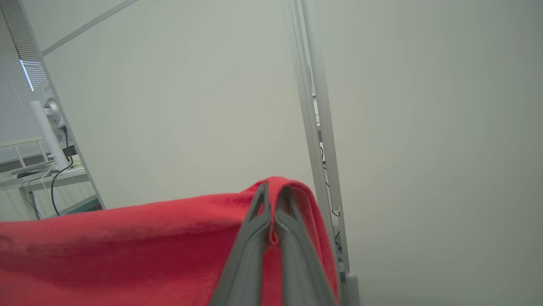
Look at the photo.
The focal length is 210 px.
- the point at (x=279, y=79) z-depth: 22.2 in
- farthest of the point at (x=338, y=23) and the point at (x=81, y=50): The point at (x=81, y=50)
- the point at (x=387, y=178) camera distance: 22.2 in
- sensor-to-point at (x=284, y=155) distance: 24.9 in
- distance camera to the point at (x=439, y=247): 22.4 in
